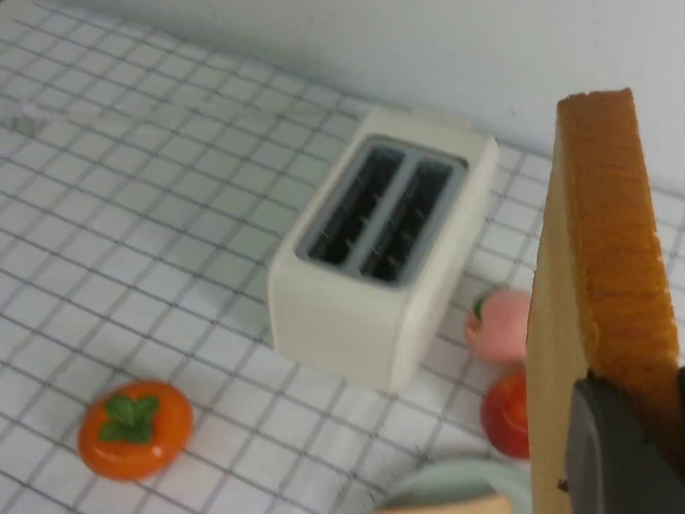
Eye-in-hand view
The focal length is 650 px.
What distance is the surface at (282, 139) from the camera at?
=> 78.9 cm
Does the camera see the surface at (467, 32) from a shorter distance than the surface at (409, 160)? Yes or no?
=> no
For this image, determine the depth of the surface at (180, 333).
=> 63.9 cm
